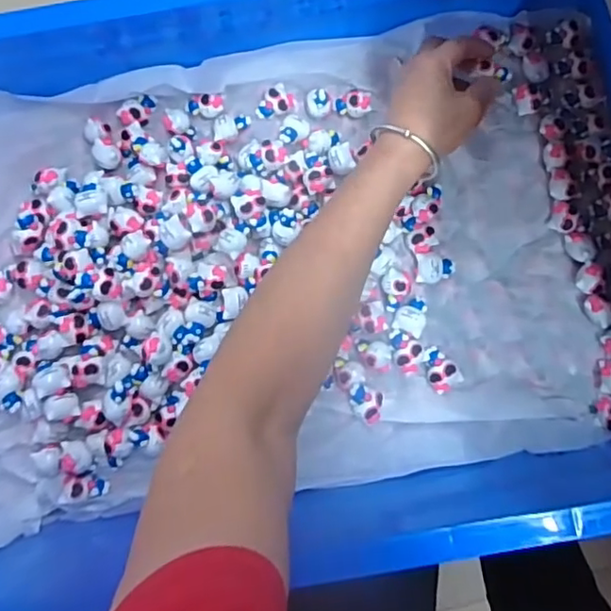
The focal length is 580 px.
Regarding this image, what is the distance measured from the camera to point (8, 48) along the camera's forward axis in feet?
1.62

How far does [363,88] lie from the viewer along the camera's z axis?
0.49 metres

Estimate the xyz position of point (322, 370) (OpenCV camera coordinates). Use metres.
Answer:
(0.013, 0.036, 0.373)

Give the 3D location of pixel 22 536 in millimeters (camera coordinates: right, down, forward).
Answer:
(-219, 172, 519)

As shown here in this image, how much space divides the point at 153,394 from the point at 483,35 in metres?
0.41

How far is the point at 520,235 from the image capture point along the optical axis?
483 mm

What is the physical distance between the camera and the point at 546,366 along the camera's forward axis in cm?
49.1

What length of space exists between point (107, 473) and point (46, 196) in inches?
9.29

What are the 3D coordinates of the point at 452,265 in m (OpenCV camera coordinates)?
(0.127, -0.037, 0.490)

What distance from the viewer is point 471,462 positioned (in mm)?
481

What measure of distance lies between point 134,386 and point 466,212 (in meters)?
0.31

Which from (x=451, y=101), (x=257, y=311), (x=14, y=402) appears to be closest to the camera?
(x=257, y=311)

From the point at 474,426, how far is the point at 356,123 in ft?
0.90

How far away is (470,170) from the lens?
0.49 metres

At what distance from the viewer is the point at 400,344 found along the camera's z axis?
48.7 centimetres

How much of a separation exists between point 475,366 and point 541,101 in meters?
0.23

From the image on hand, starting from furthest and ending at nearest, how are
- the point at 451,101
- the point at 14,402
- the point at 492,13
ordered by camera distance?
the point at 14,402, the point at 492,13, the point at 451,101

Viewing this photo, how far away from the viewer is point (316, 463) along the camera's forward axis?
49.5 centimetres

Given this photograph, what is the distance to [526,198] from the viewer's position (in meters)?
0.49

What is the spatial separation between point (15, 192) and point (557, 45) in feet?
1.64

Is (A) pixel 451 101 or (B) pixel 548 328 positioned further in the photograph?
(B) pixel 548 328

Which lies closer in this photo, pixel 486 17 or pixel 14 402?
pixel 486 17

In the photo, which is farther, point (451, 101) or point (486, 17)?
point (486, 17)
